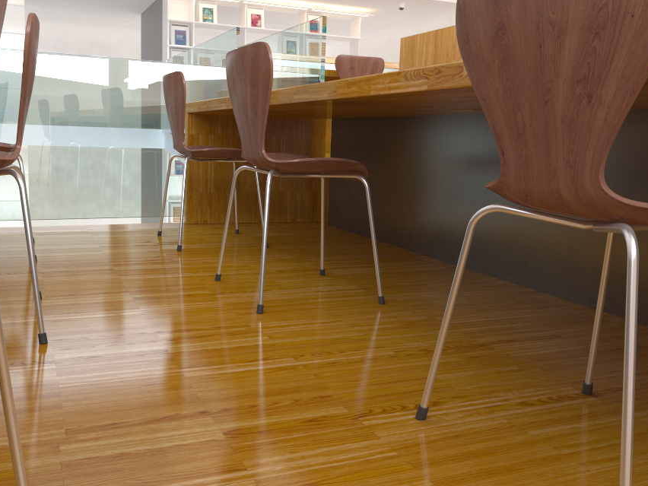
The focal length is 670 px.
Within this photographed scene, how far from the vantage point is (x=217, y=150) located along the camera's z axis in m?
2.64

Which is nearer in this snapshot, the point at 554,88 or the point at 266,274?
the point at 554,88

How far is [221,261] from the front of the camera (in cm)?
209

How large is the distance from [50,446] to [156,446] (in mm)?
151

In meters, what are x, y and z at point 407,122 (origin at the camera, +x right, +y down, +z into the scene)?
(0.35, -0.50, 2.82)

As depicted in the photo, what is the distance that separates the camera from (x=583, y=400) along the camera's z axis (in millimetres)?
1239

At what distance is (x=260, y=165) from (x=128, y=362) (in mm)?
736

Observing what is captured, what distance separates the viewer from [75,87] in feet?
10.2

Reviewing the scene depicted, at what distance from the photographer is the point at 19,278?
2033 mm

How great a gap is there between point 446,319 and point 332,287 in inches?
40.4

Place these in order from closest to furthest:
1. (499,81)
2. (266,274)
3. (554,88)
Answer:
(554,88) → (499,81) → (266,274)

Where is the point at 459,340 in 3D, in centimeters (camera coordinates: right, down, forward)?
(31, 23, 158)

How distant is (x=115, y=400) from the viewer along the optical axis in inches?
45.1

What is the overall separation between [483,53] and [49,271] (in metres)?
1.68

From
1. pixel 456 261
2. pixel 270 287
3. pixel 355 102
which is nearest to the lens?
pixel 355 102

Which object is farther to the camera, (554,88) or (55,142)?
(55,142)

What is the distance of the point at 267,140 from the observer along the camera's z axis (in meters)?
3.50

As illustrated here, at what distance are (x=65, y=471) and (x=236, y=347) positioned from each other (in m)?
0.59

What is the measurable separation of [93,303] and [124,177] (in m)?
1.60

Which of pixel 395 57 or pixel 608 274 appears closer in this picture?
pixel 608 274

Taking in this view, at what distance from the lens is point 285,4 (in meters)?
9.25

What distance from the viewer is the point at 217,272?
2.11 meters

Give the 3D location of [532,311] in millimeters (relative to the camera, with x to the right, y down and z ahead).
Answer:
(576, 189, 1883)
